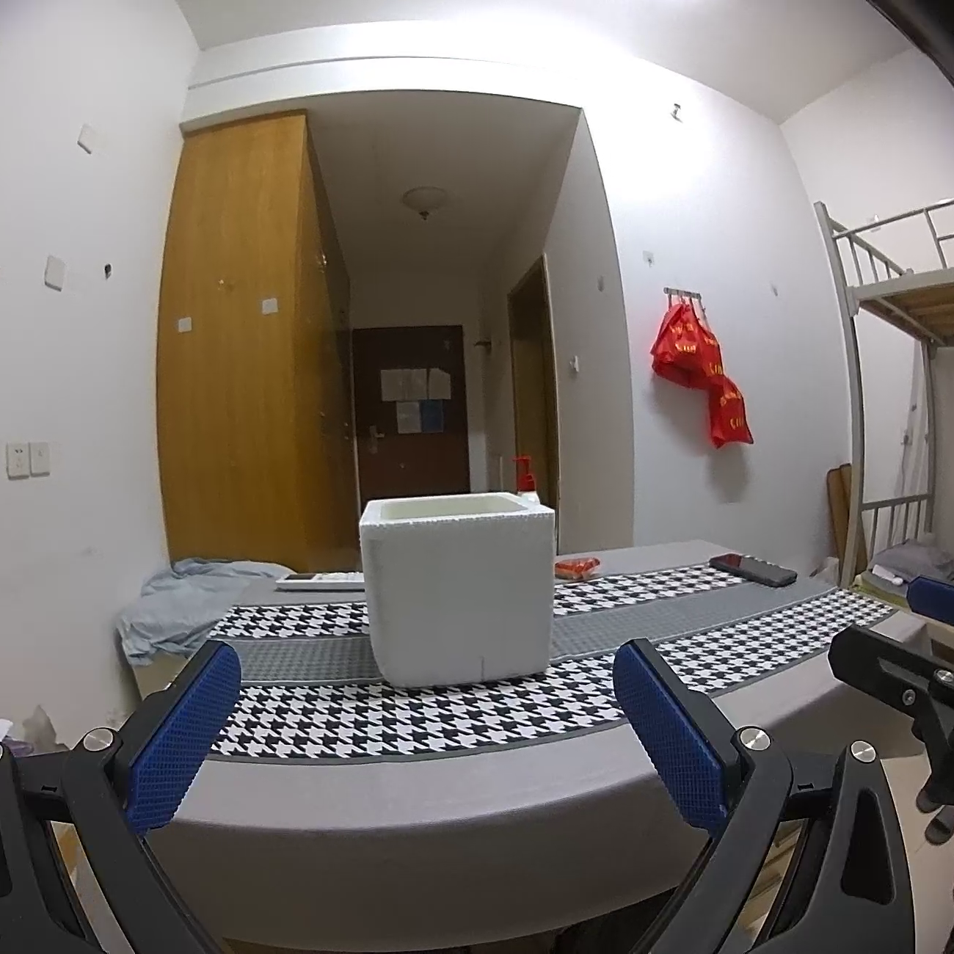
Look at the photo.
Input: Going straight to the small red packet near (583, 568) from the dark phone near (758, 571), does the wrist move toward the image's left or right side?
(A) left
(B) right
Output: (A)
Input: With 12 o'clock as straight ahead, which is closer to the direction of the light blue cloth near (187, 597) for a viewer at the camera looking where it looks: 3 o'clock or 9 o'clock?
(A) 9 o'clock
(B) 3 o'clock
Output: (A)
Input: For a person standing where the camera is and facing the same way, which hand, right or left, is nearer to the dark phone?
(A) right
(B) left
Output: (A)
Input: If the left and right halves of the photo were swapped, would the light blue cloth near (187, 597) end up in the right half?
(A) no
(B) yes
Output: (B)
